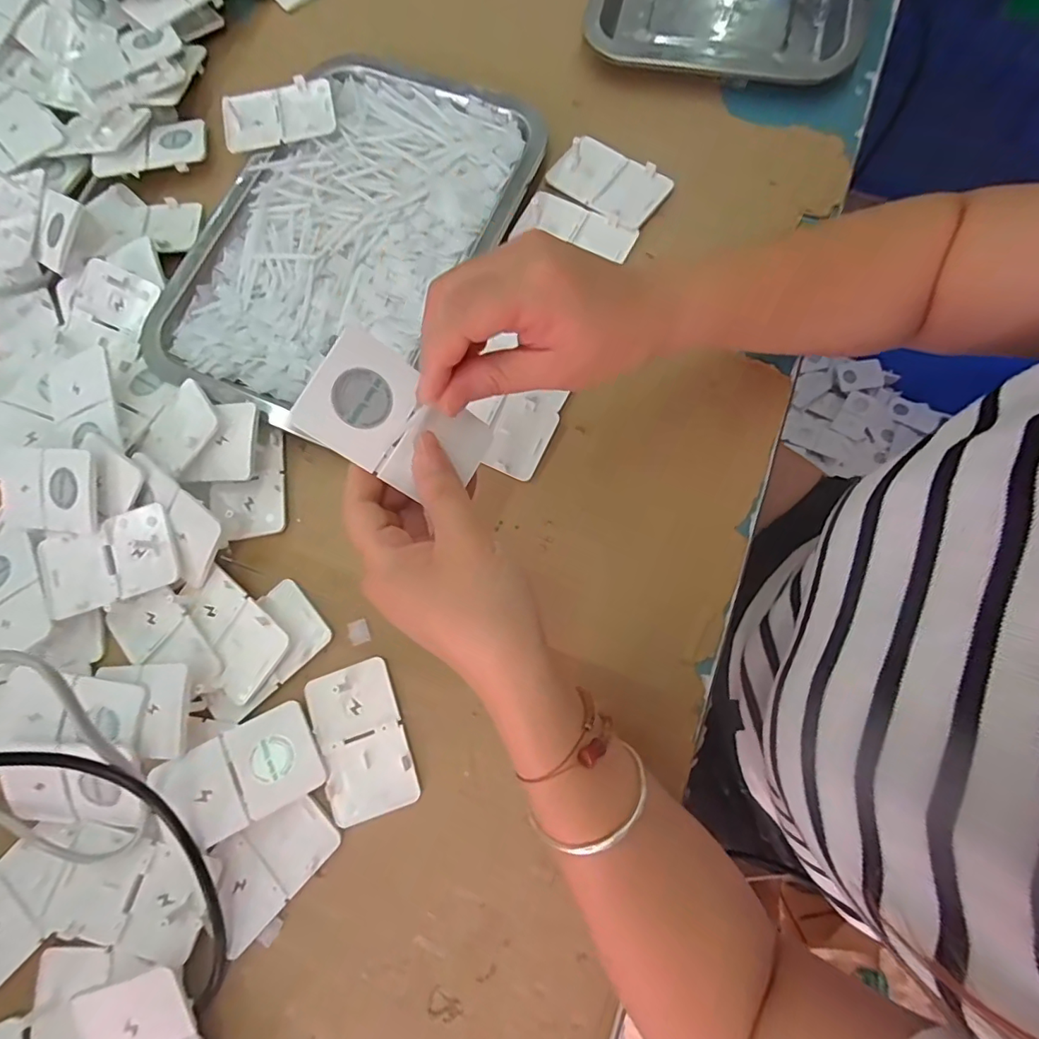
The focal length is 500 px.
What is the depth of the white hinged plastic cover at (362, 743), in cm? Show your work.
Endpoints: (339, 669), (379, 816)
True span ≈ 9.1 cm
Span in pixels = sqrt((379 - 339)^2 + (816 - 669)^2) = 152 px
Depth = focal length * true span / span in pixels = 500 * 9.1 / 152 = 29.9 cm
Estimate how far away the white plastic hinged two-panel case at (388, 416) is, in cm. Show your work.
Endpoints: (316, 371), (473, 476)
True span ≈ 8.9 cm
Span in pixels = sqrt((473 - 316)^2 + (476 - 371)^2) = 189 px
Depth = focal length * true span / span in pixels = 500 * 8.9 / 189 = 23.5 cm
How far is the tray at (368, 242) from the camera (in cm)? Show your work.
Endpoints: (486, 90), (267, 420)
True span ≈ 29.7 cm
Span in pixels = sqrt((486 - 267)^2 + (420 - 90)^2) = 396 px
Depth = focal length * true span / span in pixels = 500 * 29.7 / 396 = 37.5 cm
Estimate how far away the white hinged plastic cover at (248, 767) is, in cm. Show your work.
Endpoints: (171, 806), (311, 731)
True span ≈ 9.2 cm
Span in pixels = sqrt((311 - 171)^2 + (806 - 731)^2) = 159 px
Depth = focal length * true span / span in pixels = 500 * 9.2 / 159 = 28.9 cm
